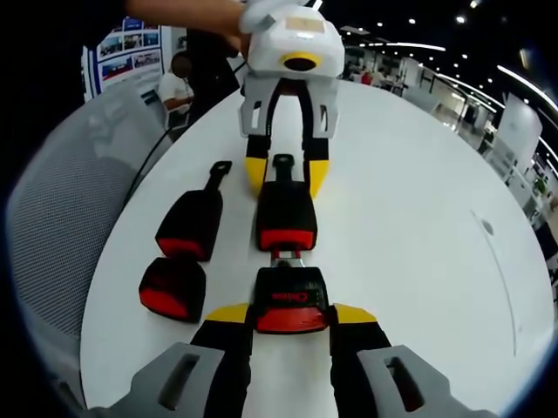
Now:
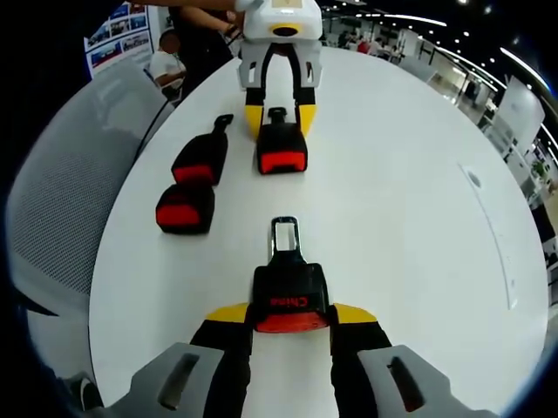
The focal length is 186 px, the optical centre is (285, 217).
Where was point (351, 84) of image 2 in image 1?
[361, 123]
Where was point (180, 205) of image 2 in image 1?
[165, 293]
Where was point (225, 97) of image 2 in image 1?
[225, 139]
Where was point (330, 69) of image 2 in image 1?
[337, 104]
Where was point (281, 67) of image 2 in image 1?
[287, 102]
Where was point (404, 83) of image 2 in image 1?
[411, 117]
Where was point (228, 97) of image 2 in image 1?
[228, 139]
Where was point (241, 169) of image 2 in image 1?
[237, 237]
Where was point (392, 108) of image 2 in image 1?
[405, 151]
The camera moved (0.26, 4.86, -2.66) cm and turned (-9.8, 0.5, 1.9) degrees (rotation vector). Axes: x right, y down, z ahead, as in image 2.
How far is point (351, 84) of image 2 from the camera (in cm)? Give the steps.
In image 1: (361, 123)
Lens distortion: too large to triangulate
Depth ≈ 38.3 cm
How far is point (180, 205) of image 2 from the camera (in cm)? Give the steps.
In image 1: (165, 293)
Lens distortion: too large to triangulate
Depth ≈ 13.8 cm
